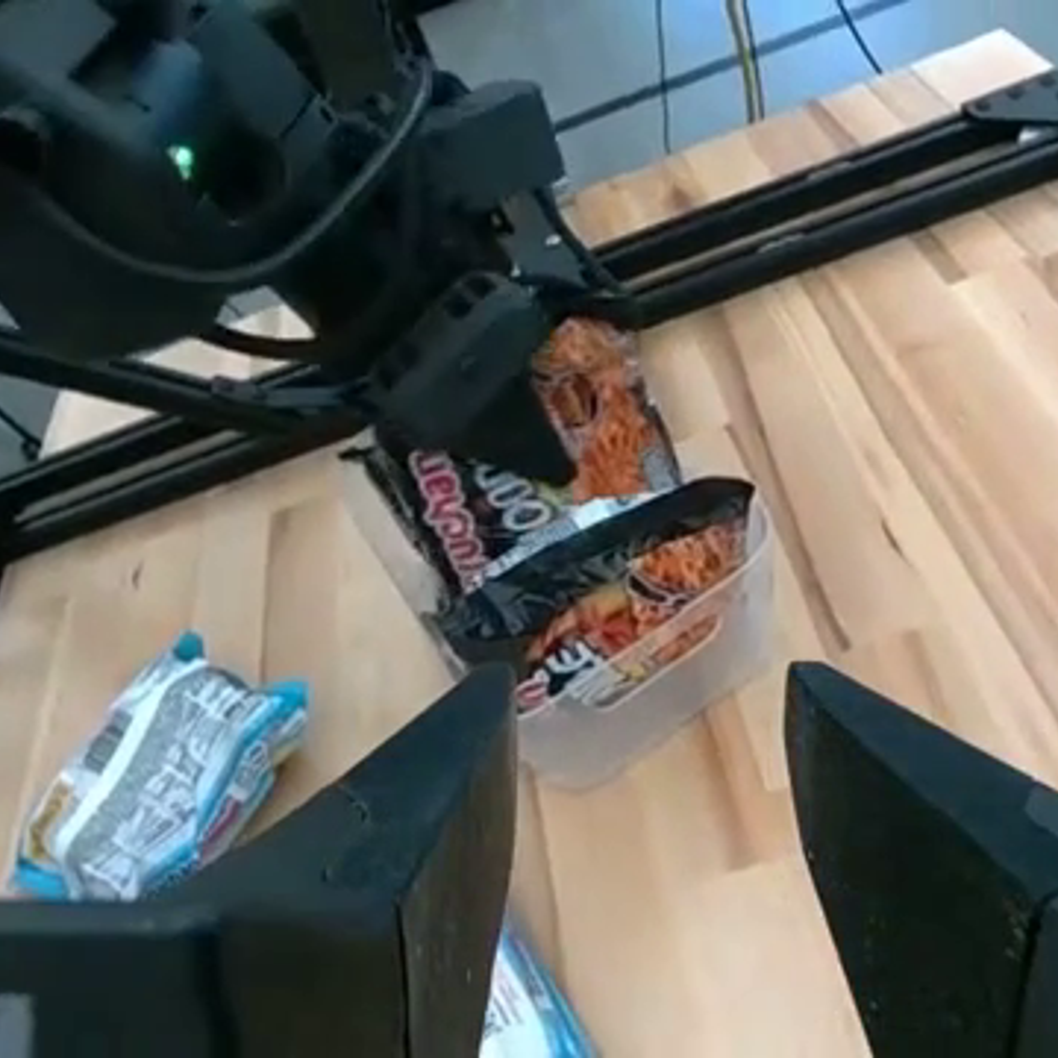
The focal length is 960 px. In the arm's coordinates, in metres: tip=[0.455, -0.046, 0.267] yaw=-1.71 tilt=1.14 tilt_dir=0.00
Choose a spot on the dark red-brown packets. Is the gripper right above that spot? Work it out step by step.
Dark red-brown packets: at (586, 398)
Spot straight below the gripper: below the image
Offset right in the image ≈ -0.045 m
Offset up in the image ≈ 0.222 m
Image right, in the arm's axes = (cos(yaw), sin(yaw)) = (cos(-1.71), sin(-1.71)) = (-0.139, -0.990)
Image up, in the arm's axes = (-sin(yaw), cos(yaw)) = (0.990, -0.139)
Move = offset right × image right + offset up × image up = -0.045 × (-0.139, -0.990) + 0.222 × (0.990, -0.139) = (0.226, 0.014) m
Goal = tip + move = (0.455, -0.046) + (0.226, 0.014) = (0.681, -0.032) m
Distance to move = √(0.226² + 0.014²) = 0.226 m
Lined up (within 0.02 m)? 0.226 ≥ 0.02, so no
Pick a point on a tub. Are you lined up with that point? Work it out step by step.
Tub: at (639, 692)
Spot straight below the gripper: below the image
Offset right in the image ≈ -0.051 m
Offset up in the image ≈ 0.145 m
Image right, in the arm's axes = (cos(yaw), sin(yaw)) = (cos(-1.71), sin(-1.71)) = (-0.139, -0.990)
Image up, in the arm's axes = (-sin(yaw), cos(yaw)) = (0.990, -0.139)
Move = offset right × image right + offset up × image up = -0.051 × (-0.139, -0.990) + 0.145 × (0.990, -0.139) = (0.151, 0.030) m
Goal = tip + move = (0.455, -0.046) + (0.151, 0.030) = (0.606, -0.016) m
Distance to move = √(0.151² + 0.030²) = 0.154 m
Lined up (within 0.02 m)? 0.154 ≥ 0.02, so no
